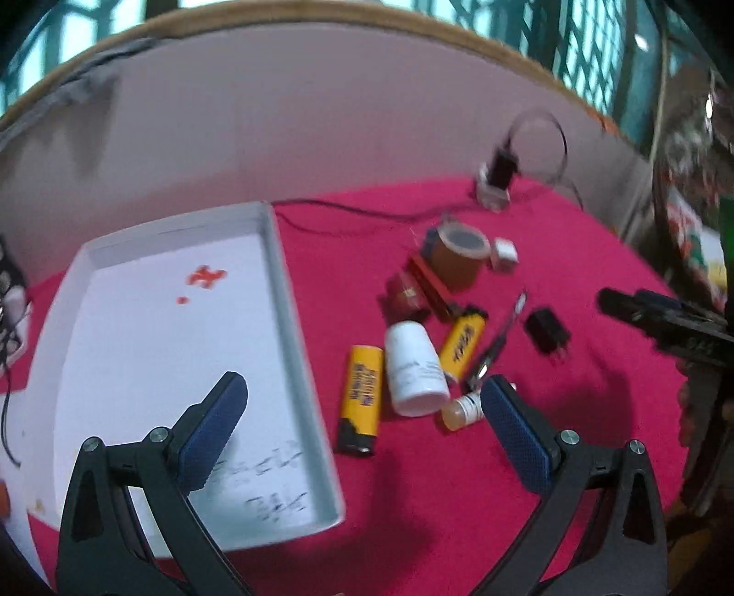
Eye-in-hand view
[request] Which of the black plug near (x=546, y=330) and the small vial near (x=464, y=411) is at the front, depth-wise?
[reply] The small vial.
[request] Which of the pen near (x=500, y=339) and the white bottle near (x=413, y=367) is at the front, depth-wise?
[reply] The white bottle.
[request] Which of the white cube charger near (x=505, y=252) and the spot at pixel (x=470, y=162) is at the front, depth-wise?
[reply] The white cube charger near (x=505, y=252).
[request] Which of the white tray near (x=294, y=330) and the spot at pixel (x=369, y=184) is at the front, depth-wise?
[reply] The white tray near (x=294, y=330).
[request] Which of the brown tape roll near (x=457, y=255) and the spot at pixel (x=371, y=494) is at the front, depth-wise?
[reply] The spot at pixel (x=371, y=494).
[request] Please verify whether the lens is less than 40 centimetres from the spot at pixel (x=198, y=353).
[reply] Yes.
